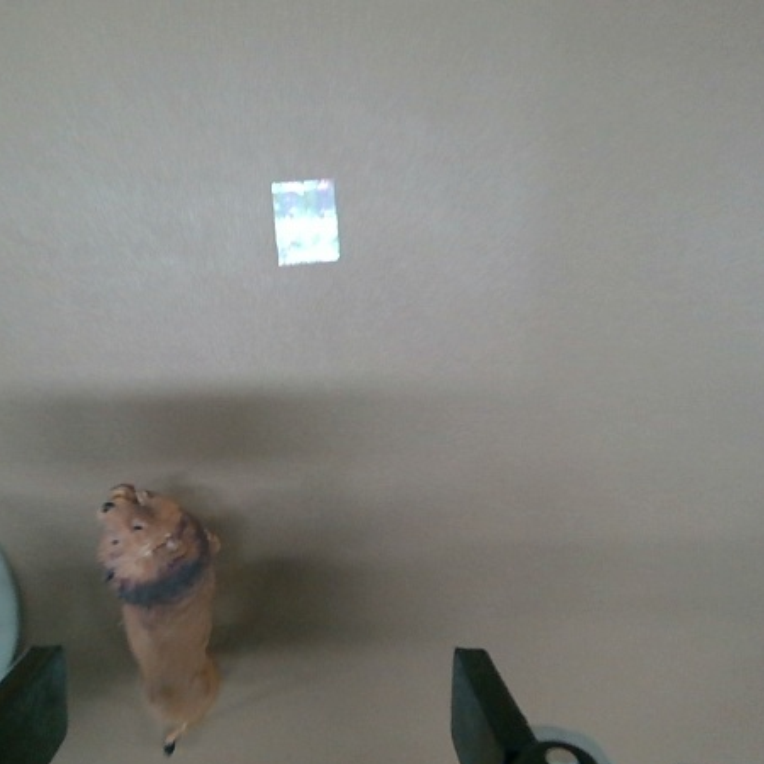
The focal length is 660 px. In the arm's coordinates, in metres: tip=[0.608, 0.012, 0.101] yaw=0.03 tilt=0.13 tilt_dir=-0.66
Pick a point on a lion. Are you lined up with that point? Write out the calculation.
Lion: pixel (162, 620)
Where the gripper would land: (251, 526)
Gap right in the image: about -0.030 m
Gap up in the image: about -0.010 m
Image right, in the arm's axes = (cos(yaw), sin(yaw)) = (cos(0.03), sin(0.03)) = (1.000, 0.030)
Image up, in the arm's axes = (-sin(yaw), cos(yaw)) = (-0.030, 1.000)
Move = gap right * image right + gap up * image up = -0.030 * (1.000, 0.030) + (-0.010) * (-0.030, 1.000) = (-0.030, -0.011) m
Target = tip + move = (0.608, 0.012) + (-0.030, -0.011) = (0.578, 0.001) m
Distance to move = sqrt((-0.030)^2 + (-0.011)^2) = 0.032 m
Lined up (within 0.02 m)? 0.032 >= 0.02, so no
